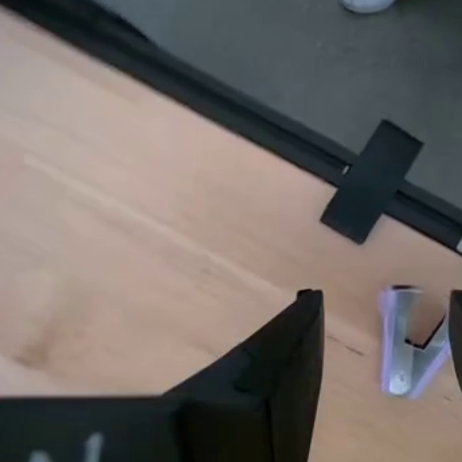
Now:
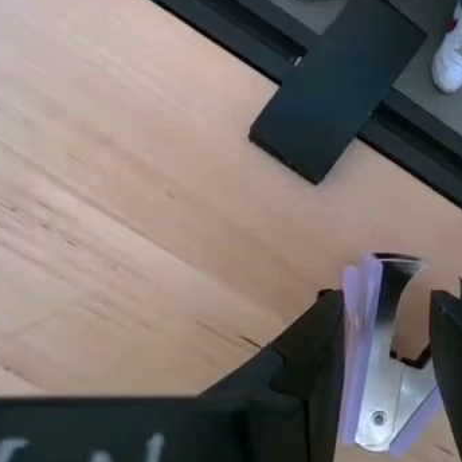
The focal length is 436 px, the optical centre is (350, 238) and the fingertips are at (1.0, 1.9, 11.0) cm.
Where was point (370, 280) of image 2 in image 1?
[391, 301]
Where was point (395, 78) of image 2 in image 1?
[404, 174]
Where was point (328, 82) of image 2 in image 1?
[364, 184]
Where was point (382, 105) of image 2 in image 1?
[397, 191]
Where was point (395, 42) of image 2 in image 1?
[403, 152]
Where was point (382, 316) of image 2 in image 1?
[399, 320]
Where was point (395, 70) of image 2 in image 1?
[404, 169]
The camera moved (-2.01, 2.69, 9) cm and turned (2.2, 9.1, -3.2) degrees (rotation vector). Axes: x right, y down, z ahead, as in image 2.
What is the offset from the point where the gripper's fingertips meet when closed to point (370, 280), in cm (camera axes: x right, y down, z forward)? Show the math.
Same point in image 1: (391, 301)
Lens distortion: small
With the camera's turn undone = (391, 301) rotated by (-2.2, -9.1, 3.2) degrees = (318, 318)
Disparity in x = 318 − 370 = -52 px
Pixels from centre = 318 − 350 = -32 px
Depth = (focal length × move right − pixels from centre × move ahead) ÷ disparity = (436 × (-2.01) − (-32) × 9) ÷ (-52) = (-876.36 − (-288)) ÷ (-52) = -588.36 ÷ (-52) = 11.3 cm
Right of the camera = (x − centre x) × depth ÷ focal length = (370 − 350) × 11.3 ÷ 436 = 0.5 cm
Down from the camera = (y − centre y) × depth ÷ focal length = (280 − 238) × 11.3 ÷ 436 = 1.1 cm
Offset = (right, down, depth) − fingertips = (0.5, 1.1, 11.3) − (1.0, 1.9, 11.0) = (-0.5, -0.8, 0.3) cm
Between the fingers? maybe
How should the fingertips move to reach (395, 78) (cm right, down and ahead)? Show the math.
Same point in image 1: (404, 174)
Lens distortion: small
With the camera's turn undone = (404, 174) rotated by (-2.2, -9.1, 3.2) degrees = (337, 193)
Disparity in y = 193 − 78 = 115 px
Pixels from centre = 193 − 238 = -45 px
Depth = (focal length × move down − pixels from centre × move ahead) ÷ disparity = (436 × 2.69 − (-45) × 9) ÷ 115 = (1172.84 − (-405)) ÷ 115 = 1577.84 ÷ 115 = 13.7 cm
Right of the camera = (x − centre x) × depth ÷ focal length = (395 − 350) × 13.7 ÷ 436 = 1.4 cm
Down from the camera = (y − centre y) × depth ÷ focal length = (78 − 238) × 13.7 ÷ 436 = -5.0 cm
Offset = (right, down, depth) − fingertips = (1.4, -5.0, 13.7) − (1.0, 1.9, 11.0) = (0.4, -6.9, 2.7) cm
Between the fingers? no
